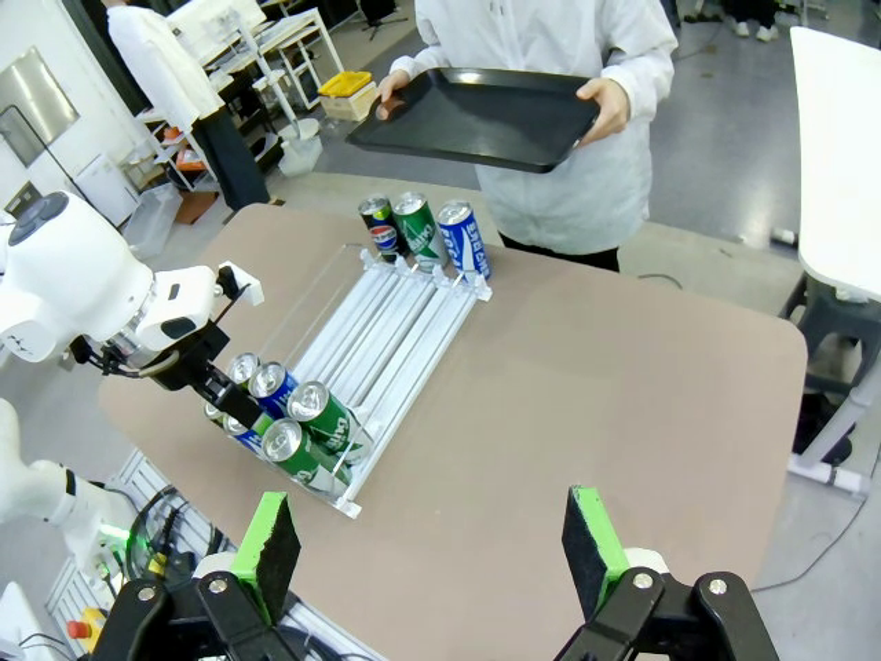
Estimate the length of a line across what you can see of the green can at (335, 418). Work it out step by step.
Actual size ≈ 5.1 cm
Endpoints: (315, 439), (346, 407)
Size in the image = √((346 − 315)² + (439 − 407)²) = 45 px
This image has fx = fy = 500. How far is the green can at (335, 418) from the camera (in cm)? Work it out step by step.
Depth = focal length × actual size ÷ size in the image = 500 × 5.1 ÷ 45 = 56.7 cm
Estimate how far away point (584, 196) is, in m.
0.80
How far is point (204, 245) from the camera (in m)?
2.79
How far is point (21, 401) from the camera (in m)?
2.65
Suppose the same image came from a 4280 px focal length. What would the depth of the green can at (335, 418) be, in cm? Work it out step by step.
Depth = focal length × actual size ÷ size in the image = 4280 × 5.1 ÷ 45 = 485.1 cm
